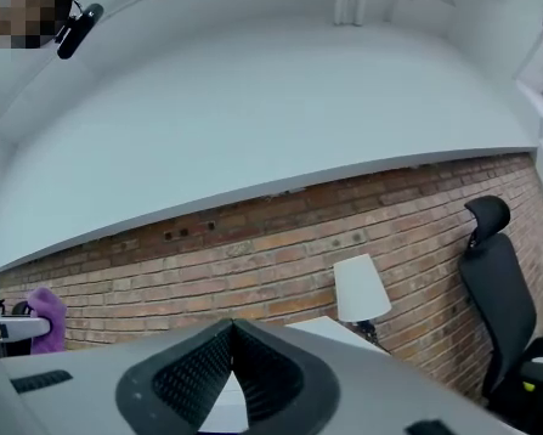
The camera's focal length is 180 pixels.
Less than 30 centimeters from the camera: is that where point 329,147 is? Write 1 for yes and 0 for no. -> 0
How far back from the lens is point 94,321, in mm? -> 527
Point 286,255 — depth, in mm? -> 660
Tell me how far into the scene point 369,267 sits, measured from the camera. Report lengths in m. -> 0.508
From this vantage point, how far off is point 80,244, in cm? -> 65.1
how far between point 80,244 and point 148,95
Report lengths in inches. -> 37.5
